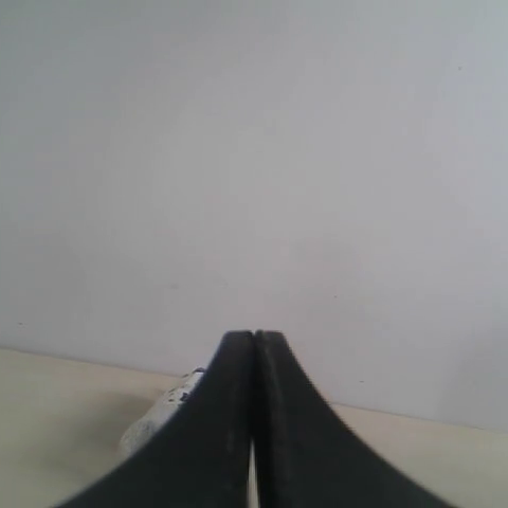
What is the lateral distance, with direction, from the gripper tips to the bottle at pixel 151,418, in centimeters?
10.1 cm left
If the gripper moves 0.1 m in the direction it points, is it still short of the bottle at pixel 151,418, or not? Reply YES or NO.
YES
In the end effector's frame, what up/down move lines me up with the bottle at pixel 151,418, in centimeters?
28.0 cm down
